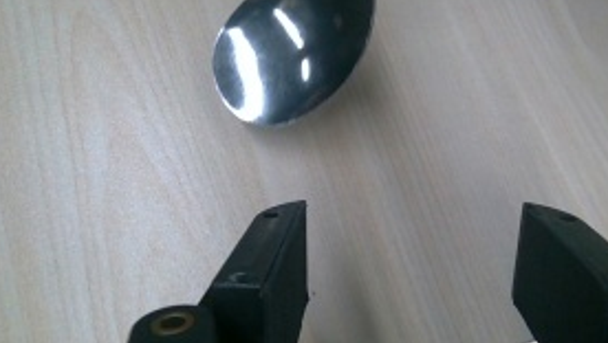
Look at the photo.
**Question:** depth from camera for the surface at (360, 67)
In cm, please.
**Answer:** Looks like 16.0 cm.

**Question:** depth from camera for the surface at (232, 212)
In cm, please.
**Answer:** Looks like 14.8 cm.

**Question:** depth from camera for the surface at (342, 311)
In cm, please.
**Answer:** Looks like 13.9 cm.

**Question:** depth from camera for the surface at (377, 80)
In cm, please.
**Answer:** Looks like 15.9 cm.

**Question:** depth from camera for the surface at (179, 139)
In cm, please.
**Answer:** Looks like 15.4 cm.

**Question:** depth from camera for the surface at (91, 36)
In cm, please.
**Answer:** Looks like 16.4 cm.

